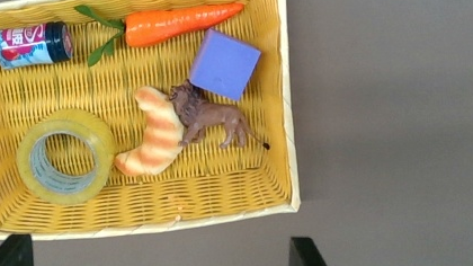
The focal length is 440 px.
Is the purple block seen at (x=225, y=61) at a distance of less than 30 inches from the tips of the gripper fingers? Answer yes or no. yes
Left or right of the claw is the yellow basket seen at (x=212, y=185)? The answer is right.
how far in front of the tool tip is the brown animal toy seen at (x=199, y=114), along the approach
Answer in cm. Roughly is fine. Approx. 36 centimetres.
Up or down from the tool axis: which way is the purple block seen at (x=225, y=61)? In the end effector's frame, the vertical direction toward the purple block seen at (x=225, y=61) is up.
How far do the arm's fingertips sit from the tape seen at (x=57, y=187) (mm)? The tape seen at (x=57, y=187) is 413 millimetres away.
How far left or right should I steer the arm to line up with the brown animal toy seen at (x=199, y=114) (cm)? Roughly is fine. Something like 2 centimetres to the right.
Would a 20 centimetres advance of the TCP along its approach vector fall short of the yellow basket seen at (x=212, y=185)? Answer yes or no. yes
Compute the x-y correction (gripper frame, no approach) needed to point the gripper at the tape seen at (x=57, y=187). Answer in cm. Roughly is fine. In gripper coordinates, pointing the fingers straight at the tape seen at (x=57, y=187) calls for a shift of 15 centimetres to the left and 11 centimetres down.
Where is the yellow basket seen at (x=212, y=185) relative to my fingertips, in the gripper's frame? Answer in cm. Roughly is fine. Go 4 centimetres to the right, 11 centimetres down and 38 centimetres forward.
